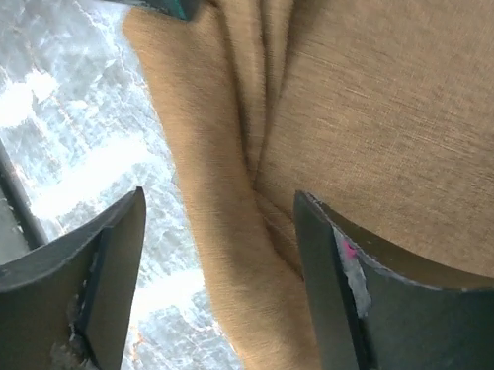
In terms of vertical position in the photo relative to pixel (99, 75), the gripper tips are further down.
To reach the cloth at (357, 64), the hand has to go right.
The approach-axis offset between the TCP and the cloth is 2 inches.
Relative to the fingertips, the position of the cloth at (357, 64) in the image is higher.
